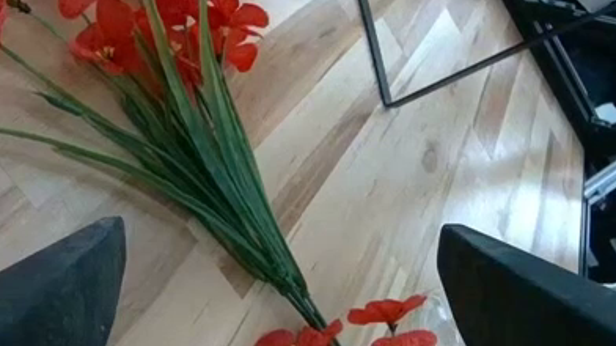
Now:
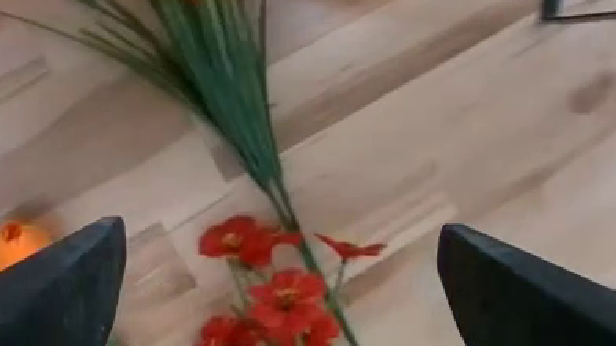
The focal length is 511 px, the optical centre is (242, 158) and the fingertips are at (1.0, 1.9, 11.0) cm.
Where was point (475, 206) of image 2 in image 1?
[414, 264]
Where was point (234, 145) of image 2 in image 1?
[243, 244]
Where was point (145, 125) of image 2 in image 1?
[147, 251]
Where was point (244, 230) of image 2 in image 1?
[286, 340]
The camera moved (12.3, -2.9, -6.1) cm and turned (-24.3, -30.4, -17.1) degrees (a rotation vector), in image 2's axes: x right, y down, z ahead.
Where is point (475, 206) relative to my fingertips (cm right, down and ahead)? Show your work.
Match in image 1: (414, 264)
Lens distortion: small
With the camera's turn undone = (414, 264) rotated by (24.3, 30.4, 17.1) degrees = (790, 156)
Shift in x = 790 - 475 = 315 px
Pixels from centre = 790 - 242 = 548 px
Depth = (focal length * move right - pixels from centre * move ahead) / shift = (511 * 12.3 - 548 * (-6.1)) / 315 = (6285.3 - (-3342.8)) / 315 = 9628.1 / 315 = 30.6 cm
Right of the camera = (x - centre x) * depth / focal length = (475 - 242) * 30.6 / 511 = 14.0 cm
Down from the camera = (y - centre y) * depth / focal length = (206 - 158) * 30.6 / 511 = 2.9 cm
Offset = (right, down, depth) - fingertips = (14.0, 2.9, 30.6) - (1.0, 1.9, 11.0) = (13.0, 1.0, 19.6) cm
Would the fingertips close on that exact spot? no
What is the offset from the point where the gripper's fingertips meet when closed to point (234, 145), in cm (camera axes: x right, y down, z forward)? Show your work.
Match in image 1: (243, 244)
Lens distortion: small
With the camera's turn undone = (243, 244) rotated by (24.3, 30.4, 17.1) degrees = (551, 61)
Shift in x = 551 - 234 = 317 px
Pixels from centre = 551 - 242 = 309 px
Depth = (focal length * move right - pixels from centre * move ahead) / shift = (511 * 12.3 - 309 * (-6.1)) / 317 = (6285.3 - (-1884.9)) / 317 = 8170.2 / 317 = 25.8 cm
Right of the camera = (x - centre x) * depth / focal length = (234 - 242) * 25.8 / 511 = -0.4 cm
Down from the camera = (y - centre y) * depth / focal length = (145 - 158) * 25.8 / 511 = -0.7 cm
Offset = (right, down, depth) - fingertips = (-0.4, -0.7, 25.8) - (1.0, 1.9, 11.0) = (-1.4, -2.6, 14.8) cm
Would the fingertips close on that exact spot? no
